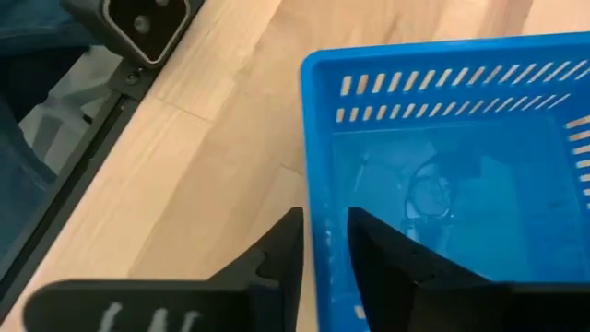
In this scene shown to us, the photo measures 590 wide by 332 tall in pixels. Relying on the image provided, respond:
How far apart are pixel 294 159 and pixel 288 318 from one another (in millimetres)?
103

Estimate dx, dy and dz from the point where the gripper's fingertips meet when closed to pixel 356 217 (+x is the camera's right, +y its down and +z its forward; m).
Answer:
(0.008, -0.003, -0.014)

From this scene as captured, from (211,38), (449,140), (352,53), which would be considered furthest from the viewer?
(211,38)

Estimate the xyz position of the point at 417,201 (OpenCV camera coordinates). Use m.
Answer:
(0.060, 0.017, 0.150)

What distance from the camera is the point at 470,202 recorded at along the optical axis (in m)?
0.150

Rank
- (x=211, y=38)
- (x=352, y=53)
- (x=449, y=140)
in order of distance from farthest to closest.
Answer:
(x=211, y=38)
(x=449, y=140)
(x=352, y=53)

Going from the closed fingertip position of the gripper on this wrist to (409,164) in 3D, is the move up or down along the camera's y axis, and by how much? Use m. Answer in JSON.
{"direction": "up", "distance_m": 0.020}

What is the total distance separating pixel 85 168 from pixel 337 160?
0.457 feet

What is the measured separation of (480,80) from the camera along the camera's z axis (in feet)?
0.407

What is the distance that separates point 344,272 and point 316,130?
7.8 centimetres

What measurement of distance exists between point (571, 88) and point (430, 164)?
0.230 ft

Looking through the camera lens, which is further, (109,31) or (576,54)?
(109,31)

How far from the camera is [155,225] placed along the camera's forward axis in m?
0.155

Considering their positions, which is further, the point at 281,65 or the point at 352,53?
the point at 281,65

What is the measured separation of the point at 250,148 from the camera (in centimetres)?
16.3

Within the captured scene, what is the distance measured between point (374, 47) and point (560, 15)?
15.4cm

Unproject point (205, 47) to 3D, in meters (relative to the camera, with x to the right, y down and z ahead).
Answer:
(-0.055, -0.072, 0.178)

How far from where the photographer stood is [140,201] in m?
0.158

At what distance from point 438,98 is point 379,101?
27 mm

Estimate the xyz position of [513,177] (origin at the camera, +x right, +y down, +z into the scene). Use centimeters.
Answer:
(11.1, 0.5, 15.2)

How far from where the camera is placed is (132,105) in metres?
0.171

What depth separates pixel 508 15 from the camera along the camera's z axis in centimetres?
17.7

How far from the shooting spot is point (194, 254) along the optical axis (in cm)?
15.1

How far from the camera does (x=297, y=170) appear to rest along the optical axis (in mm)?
159

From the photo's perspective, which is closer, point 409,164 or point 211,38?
point 409,164

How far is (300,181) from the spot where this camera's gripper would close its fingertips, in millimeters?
51

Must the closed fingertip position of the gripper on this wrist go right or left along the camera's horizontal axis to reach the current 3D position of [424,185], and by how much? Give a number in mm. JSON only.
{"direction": "right", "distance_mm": 54}
